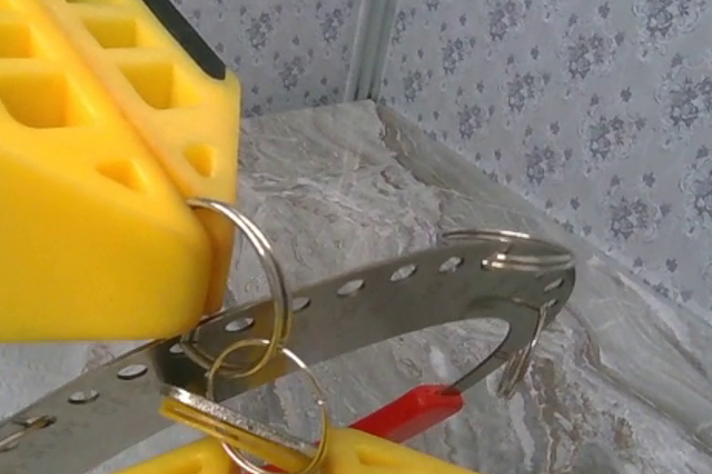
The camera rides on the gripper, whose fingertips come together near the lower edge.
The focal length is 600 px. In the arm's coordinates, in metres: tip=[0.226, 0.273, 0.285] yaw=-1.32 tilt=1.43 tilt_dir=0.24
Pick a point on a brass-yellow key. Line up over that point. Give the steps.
Brass-yellow key: pixel (227, 425)
Spot straight below the gripper: (281, 460)
Gap right in the image ≈ -0.009 m
Gap up in the image ≈ -0.003 m
Image right, in the arm's axes = (cos(yaw), sin(yaw)) = (cos(-1.32), sin(-1.32)) = (0.248, -0.969)
Image up, in the arm's axes = (-sin(yaw), cos(yaw)) = (0.969, 0.248)
Move = gap right · image right + gap up · image up = -0.009 · (0.248, -0.969) + (-0.003) · (0.969, 0.248) = (-0.005, 0.008) m
Goal = tip + move = (0.226, 0.273) + (-0.005, 0.008) = (0.221, 0.281) m
Length of the move = √((-0.005)² + 0.008²) = 0.009 m
Already lined up (within 0.02 m)? 0.009 < 0.02, so yes
